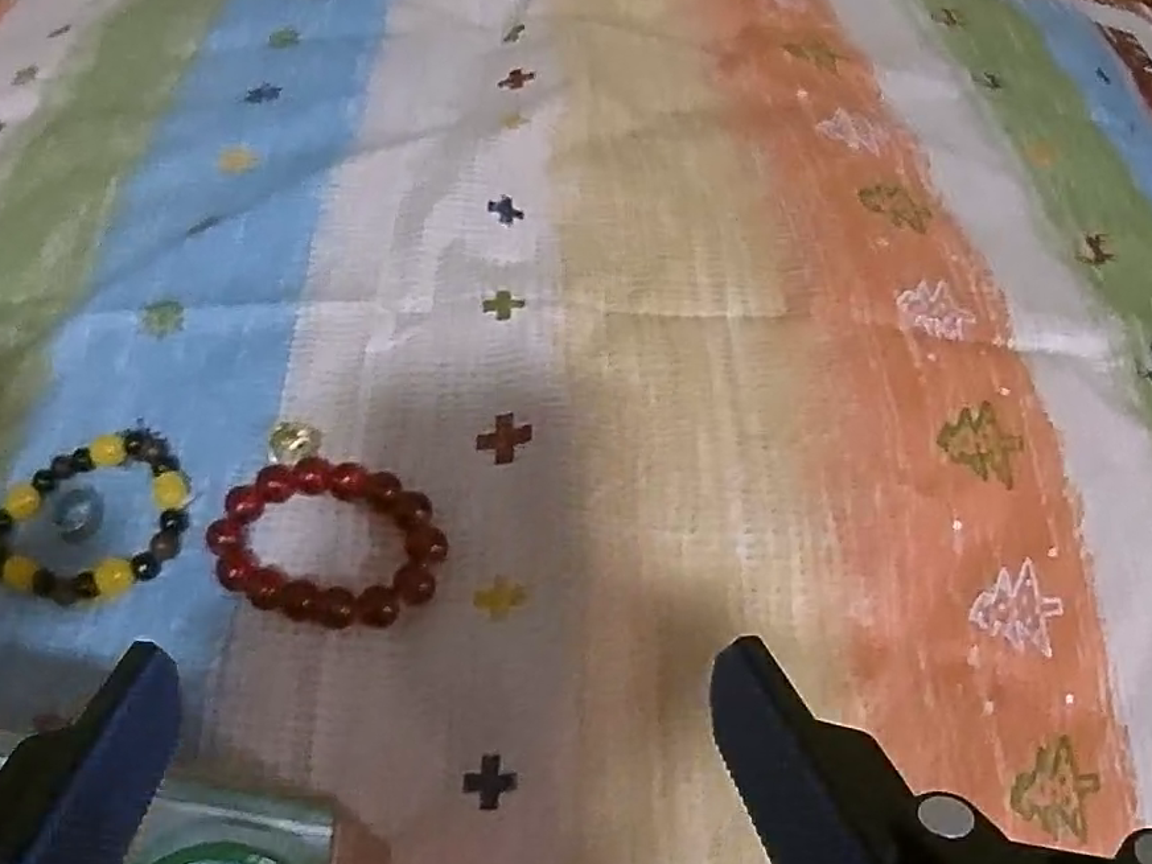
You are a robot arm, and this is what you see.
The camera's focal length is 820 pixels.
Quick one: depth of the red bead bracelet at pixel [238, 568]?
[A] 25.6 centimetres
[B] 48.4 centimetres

[A] 25.6 centimetres

